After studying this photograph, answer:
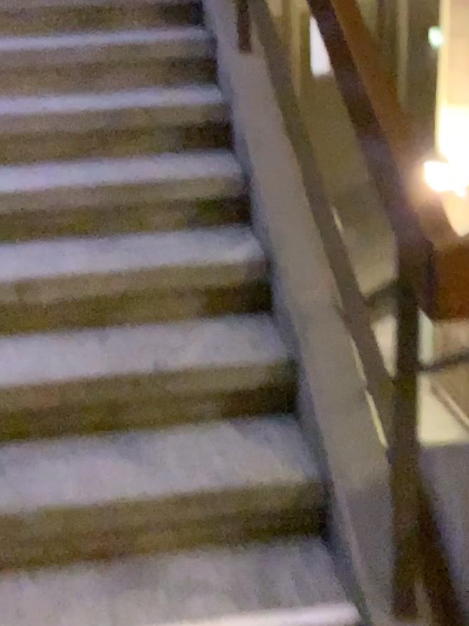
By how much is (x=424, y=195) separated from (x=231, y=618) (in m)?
0.93

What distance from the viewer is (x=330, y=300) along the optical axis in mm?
2420

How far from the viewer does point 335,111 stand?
2.34 m

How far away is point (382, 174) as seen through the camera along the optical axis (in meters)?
1.81

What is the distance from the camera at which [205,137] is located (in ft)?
11.0

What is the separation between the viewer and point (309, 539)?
235cm

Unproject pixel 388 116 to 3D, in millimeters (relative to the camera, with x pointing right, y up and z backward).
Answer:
(261, 334, -1915)

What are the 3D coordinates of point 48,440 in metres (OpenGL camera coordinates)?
(-0.41, -0.28, -2.49)

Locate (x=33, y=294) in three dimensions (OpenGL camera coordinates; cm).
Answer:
(-51, 5, -281)

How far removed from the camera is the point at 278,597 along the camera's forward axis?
2.21 m

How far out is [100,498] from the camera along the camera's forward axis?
2337 mm

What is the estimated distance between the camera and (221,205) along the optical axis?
3.14 meters

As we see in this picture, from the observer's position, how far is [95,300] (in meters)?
2.85
